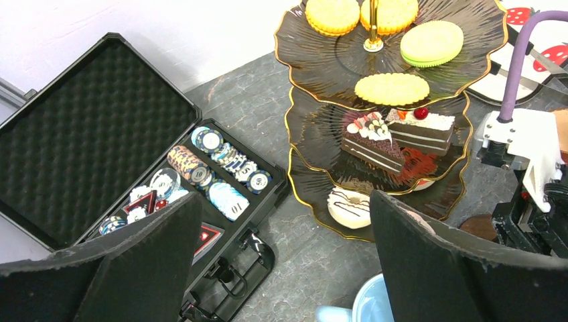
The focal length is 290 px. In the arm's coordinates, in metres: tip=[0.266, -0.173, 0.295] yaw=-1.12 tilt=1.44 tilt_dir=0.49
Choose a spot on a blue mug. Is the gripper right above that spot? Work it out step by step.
Blue mug: at (372, 305)
Spot straight below the gripper: (344, 283)
Error right in the image ≈ 0.033 m
Error up in the image ≈ -0.035 m
Image right, in the arm's axes = (cos(yaw), sin(yaw)) = (cos(-1.12), sin(-1.12)) = (0.436, -0.900)
Image up, in the arm's axes = (-sin(yaw), cos(yaw)) = (0.900, 0.436)
Move = error right × image right + error up × image up = 0.033 × (0.436, -0.900) + (-0.035) × (0.900, 0.436) = (-0.017, -0.045) m
Target = tip + move = (0.266, -0.173) + (-0.017, -0.045) = (0.249, -0.218) m
Length of the move = √((-0.017)² + (-0.045)²) = 0.048 m
Lined up (within 0.02 m)? 0.048 ≥ 0.02, so no
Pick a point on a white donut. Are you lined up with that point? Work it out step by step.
White donut: at (347, 202)
Spot straight below the gripper: (344, 283)
Error right in the image ≈ 0.020 m
Error up in the image ≈ 0.091 m
Image right, in the arm's axes = (cos(yaw), sin(yaw)) = (cos(-1.12), sin(-1.12)) = (0.436, -0.900)
Image up, in the arm's axes = (-sin(yaw), cos(yaw)) = (0.900, 0.436)
Move = error right × image right + error up × image up = 0.020 × (0.436, -0.900) + 0.091 × (0.900, 0.436) = (0.091, 0.022) m
Target = tip + move = (0.266, -0.173) + (0.091, 0.022) = (0.357, -0.151) m
Length of the move = √(0.091² + 0.022²) = 0.094 m
Lined up (within 0.02 m)? 0.094 ≥ 0.02, so no
